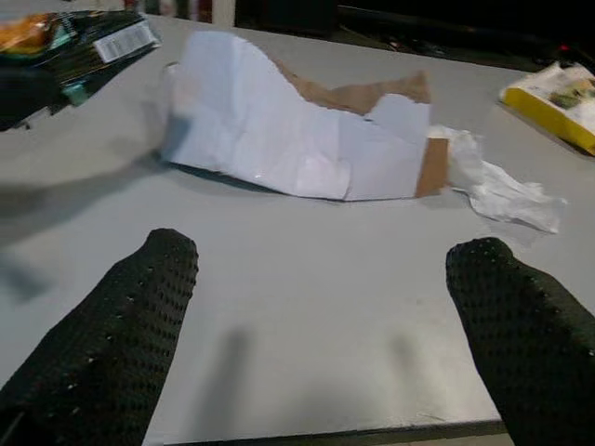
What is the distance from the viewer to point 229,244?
226mm

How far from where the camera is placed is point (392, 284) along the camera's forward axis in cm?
22.5

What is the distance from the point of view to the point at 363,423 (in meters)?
0.160

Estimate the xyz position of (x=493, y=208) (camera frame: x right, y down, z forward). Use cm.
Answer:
(15.7, -0.9, 29.9)

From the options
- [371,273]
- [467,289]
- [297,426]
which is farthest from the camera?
[371,273]

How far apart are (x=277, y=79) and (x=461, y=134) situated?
7.08 inches

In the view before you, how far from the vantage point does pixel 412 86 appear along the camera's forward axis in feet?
0.915

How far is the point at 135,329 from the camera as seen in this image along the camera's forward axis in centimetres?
6.4

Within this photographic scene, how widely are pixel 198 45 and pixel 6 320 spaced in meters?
0.208

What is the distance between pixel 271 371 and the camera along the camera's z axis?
0.170m

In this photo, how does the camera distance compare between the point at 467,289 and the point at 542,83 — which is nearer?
the point at 467,289

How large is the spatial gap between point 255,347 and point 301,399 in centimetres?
3.1

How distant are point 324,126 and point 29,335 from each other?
222 mm

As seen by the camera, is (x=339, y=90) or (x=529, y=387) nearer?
(x=529, y=387)

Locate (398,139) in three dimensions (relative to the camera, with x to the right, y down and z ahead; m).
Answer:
(0.077, -0.061, 0.286)

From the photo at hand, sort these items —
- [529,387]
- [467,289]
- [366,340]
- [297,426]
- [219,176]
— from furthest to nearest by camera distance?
[219,176] > [366,340] > [297,426] > [467,289] > [529,387]

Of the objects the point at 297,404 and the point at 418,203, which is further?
the point at 418,203

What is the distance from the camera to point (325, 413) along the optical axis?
6.30 inches

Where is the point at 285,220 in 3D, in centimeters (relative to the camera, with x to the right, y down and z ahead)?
(-0.8, 0.1, 25.5)

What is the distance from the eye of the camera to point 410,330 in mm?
202

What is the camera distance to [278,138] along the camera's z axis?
0.278m

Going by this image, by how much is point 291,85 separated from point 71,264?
195 mm

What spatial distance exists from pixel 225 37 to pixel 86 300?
0.244 meters
